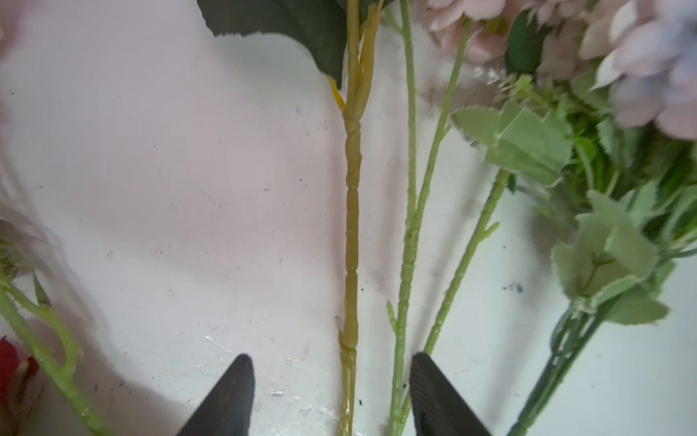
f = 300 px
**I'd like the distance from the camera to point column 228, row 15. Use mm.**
That's 163 mm.

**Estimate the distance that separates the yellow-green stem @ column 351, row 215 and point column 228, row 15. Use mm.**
128 mm or so.

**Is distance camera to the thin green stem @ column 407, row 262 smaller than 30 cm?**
yes

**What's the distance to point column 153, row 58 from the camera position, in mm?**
Around 172 mm.

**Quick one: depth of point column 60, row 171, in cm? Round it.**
Somewhere near 16 cm.

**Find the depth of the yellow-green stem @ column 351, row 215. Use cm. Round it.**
Maybe 16 cm.

